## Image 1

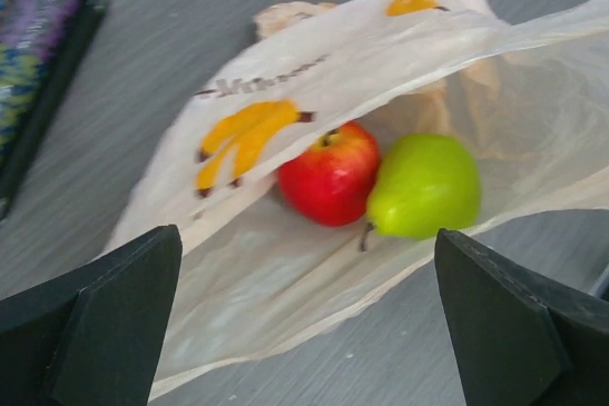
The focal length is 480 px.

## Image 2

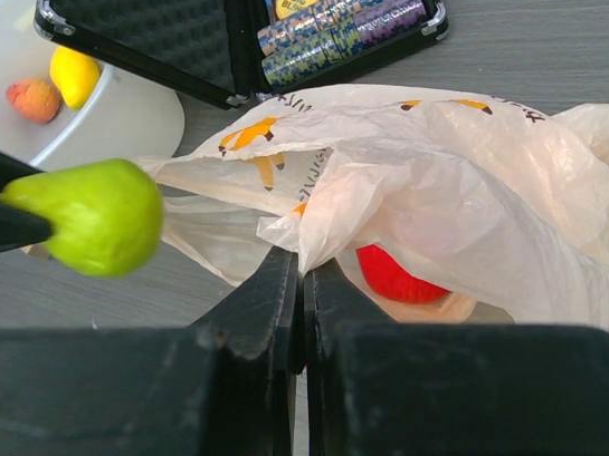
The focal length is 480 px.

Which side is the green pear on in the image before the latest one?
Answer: Right
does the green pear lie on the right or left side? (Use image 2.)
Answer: Left
